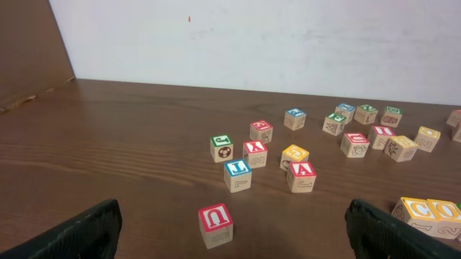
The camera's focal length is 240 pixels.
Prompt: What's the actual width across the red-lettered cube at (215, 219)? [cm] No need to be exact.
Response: approx. 3 cm

